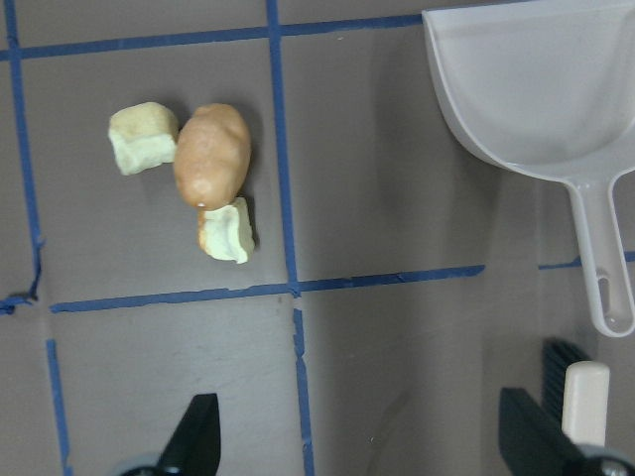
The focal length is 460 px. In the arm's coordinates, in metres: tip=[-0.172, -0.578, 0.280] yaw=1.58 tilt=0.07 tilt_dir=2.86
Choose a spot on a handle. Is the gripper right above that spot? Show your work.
Handle: at (609, 293)
Where the gripper would land: (330, 284)
Error right in the image ≈ 0.221 m
Error up in the image ≈ 0.001 m
Image right, in the arm's axes = (cos(yaw), sin(yaw)) = (cos(1.58), sin(1.58)) = (-0.009, 1.000)
Image up, in the arm's axes = (-sin(yaw), cos(yaw)) = (-1.000, -0.009)
Move = error right · image right + error up · image up = 0.221 · (-0.009, 1.000) + 0.001 · (-1.000, -0.009) = (-0.003, 0.221) m
Goal = tip + move = (-0.172, -0.578) + (-0.003, 0.221) = (-0.175, -0.357) m
Length of the move = √((-0.003)² + 0.221²) = 0.221 m
Lined up (within 0.02 m)? 0.221 ≥ 0.02, so no
